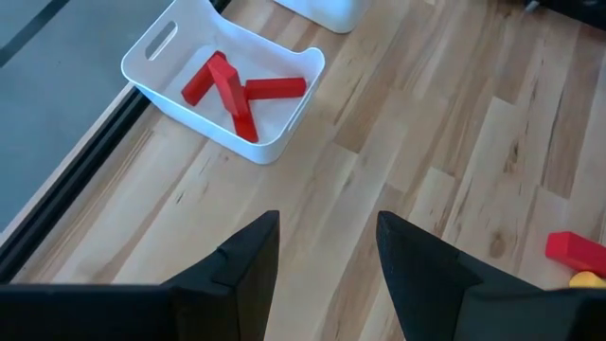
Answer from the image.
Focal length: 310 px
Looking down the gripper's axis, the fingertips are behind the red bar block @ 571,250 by 19.3 cm.
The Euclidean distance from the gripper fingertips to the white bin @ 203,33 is 39.6 cm.
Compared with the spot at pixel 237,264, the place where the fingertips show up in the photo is higher.
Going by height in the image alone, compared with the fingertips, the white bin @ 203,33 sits higher.
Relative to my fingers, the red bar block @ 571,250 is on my right.
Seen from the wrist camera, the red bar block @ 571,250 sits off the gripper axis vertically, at 14.1 cm down.
